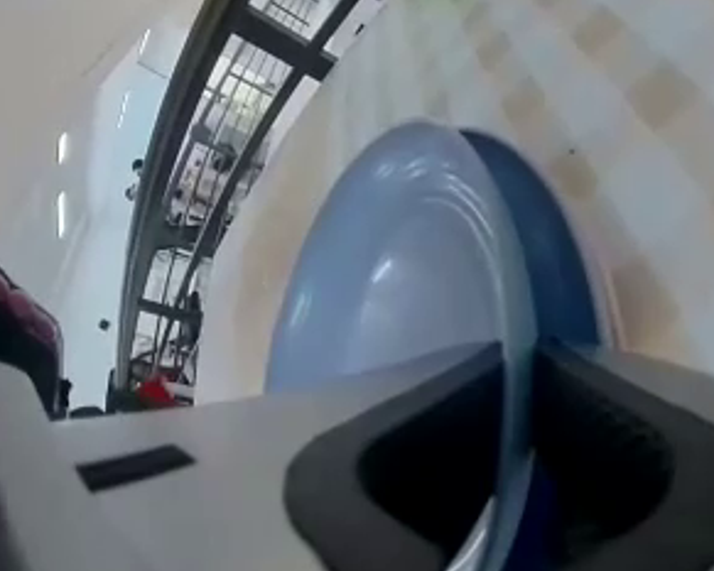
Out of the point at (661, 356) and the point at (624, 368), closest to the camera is the point at (624, 368).
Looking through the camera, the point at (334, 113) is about 0.520 meters away.
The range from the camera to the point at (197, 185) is 4.078 meters.
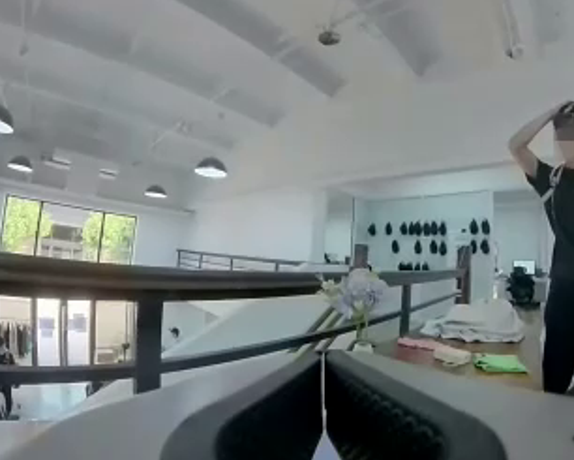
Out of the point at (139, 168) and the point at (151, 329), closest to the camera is the point at (151, 329).
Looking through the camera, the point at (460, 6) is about 2.012 meters away.
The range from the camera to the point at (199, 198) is 6.315 meters.
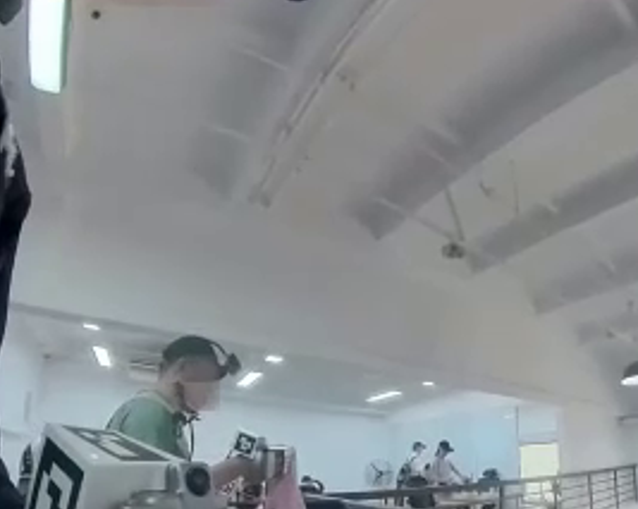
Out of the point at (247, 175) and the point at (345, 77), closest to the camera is the point at (345, 77).
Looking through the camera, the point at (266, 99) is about 2.598 meters away.
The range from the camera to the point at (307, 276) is 3.380 meters.
